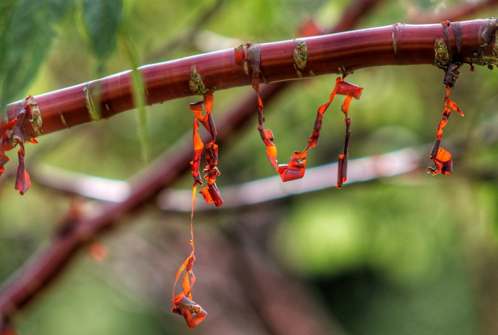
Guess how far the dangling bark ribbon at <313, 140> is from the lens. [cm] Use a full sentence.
The range from the camera to the dangling bark ribbon at <313, 140> is 44.5 cm.
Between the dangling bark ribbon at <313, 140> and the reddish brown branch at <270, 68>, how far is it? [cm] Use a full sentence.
The distance from the reddish brown branch at <270, 68> to the dangling bark ribbon at <313, 140> is 5.2 cm.
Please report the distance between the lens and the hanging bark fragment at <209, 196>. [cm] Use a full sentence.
In camera coordinates, the hanging bark fragment at <209, 196> has a depth of 46.0 cm.
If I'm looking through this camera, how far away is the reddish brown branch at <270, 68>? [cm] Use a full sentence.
In camera coordinates, the reddish brown branch at <270, 68> has a depth of 44.6 cm.
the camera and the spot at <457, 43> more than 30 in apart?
No.
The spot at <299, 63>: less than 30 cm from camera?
No.
